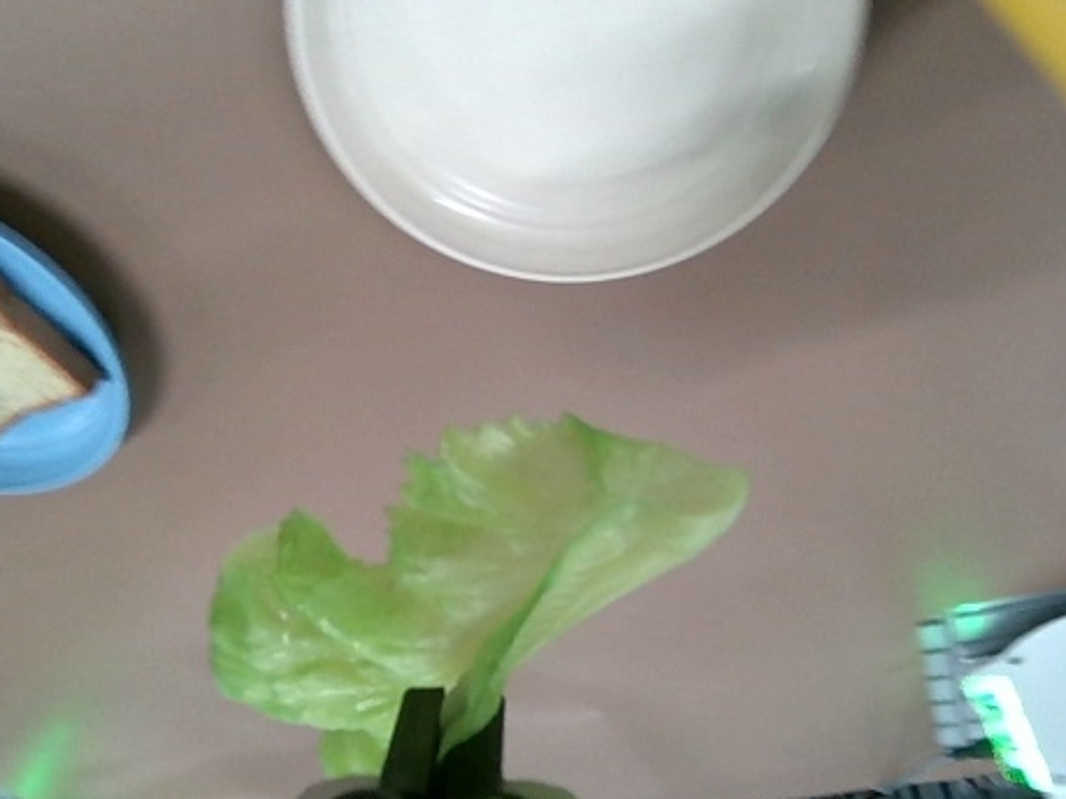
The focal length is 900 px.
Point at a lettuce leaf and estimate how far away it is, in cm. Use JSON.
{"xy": [467, 579], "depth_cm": 14.6}
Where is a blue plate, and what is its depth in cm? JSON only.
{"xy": [56, 454], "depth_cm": 48.3}
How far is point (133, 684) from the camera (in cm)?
71.5
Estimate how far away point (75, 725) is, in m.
0.774
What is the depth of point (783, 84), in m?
0.330
